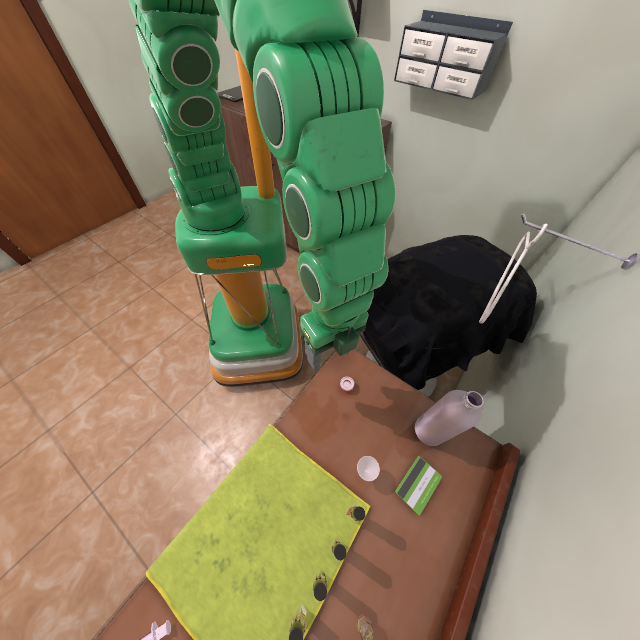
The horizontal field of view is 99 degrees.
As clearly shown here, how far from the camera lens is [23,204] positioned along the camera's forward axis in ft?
5.629

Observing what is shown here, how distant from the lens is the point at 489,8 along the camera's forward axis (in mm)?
995

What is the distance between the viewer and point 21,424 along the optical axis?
126.4 centimetres

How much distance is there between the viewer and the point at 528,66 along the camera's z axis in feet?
3.368

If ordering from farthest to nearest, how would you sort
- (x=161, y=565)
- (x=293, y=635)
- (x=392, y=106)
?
1. (x=392, y=106)
2. (x=161, y=565)
3. (x=293, y=635)

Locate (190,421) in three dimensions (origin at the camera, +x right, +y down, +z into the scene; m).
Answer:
(-0.617, 0.484, 1.293)

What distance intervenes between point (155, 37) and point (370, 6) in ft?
4.417

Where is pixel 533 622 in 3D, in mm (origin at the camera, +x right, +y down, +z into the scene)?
(254, 360, 323)

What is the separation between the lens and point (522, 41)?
39.26 inches

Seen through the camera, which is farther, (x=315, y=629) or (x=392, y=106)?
(x=392, y=106)

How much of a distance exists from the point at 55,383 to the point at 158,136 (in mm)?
1922

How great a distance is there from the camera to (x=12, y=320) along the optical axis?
1594 millimetres

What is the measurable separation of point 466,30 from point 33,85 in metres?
2.212

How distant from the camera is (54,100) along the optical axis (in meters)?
1.599

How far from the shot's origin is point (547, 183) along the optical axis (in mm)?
1210

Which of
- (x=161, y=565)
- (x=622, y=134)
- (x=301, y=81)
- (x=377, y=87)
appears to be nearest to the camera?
(x=301, y=81)

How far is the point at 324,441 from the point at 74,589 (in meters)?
1.183

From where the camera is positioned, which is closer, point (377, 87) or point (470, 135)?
point (377, 87)

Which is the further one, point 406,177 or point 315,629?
point 406,177

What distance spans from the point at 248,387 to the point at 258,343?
0.324m

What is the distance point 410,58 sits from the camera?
118.7cm

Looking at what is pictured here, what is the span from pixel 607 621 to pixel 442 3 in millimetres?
1729

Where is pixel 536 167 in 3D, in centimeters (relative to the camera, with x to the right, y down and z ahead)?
(95.6, -67.4, 119.8)
